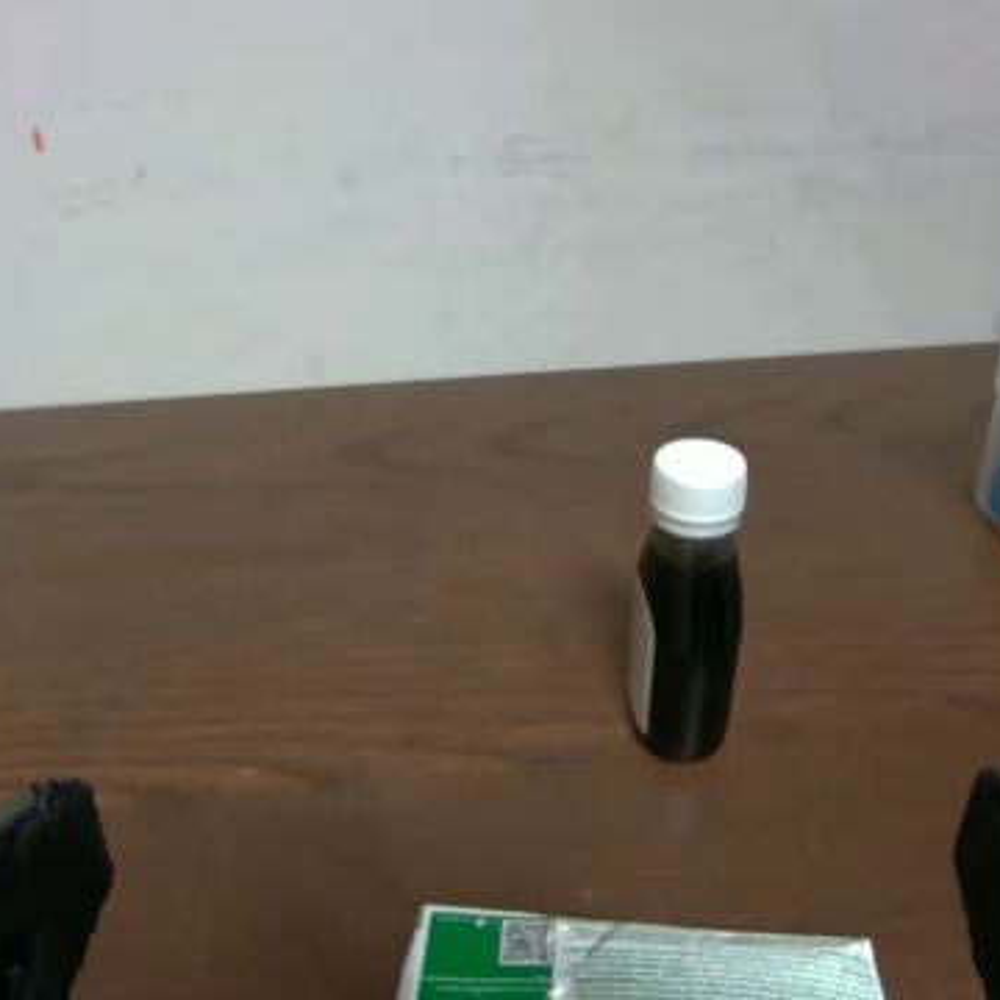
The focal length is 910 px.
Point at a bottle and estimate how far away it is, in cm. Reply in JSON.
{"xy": [690, 587], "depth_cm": 28.8}
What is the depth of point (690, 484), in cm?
27.2
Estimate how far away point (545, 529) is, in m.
0.452
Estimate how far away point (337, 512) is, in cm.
47.1
